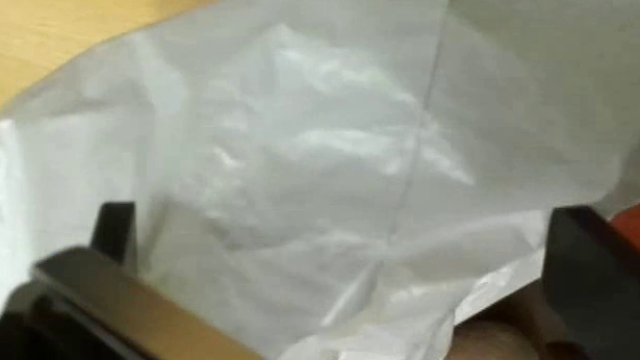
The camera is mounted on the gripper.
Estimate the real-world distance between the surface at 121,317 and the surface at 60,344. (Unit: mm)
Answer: Approx. 9 mm.
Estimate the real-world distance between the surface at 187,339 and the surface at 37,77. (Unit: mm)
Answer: Approx. 384 mm.
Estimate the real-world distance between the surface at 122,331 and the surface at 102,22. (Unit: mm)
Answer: Approx. 330 mm.
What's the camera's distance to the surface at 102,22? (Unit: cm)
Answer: Approx. 39.9 cm.
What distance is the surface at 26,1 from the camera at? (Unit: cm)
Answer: Approx. 40.2 cm.
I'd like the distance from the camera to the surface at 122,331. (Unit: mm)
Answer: Approx. 100 mm.
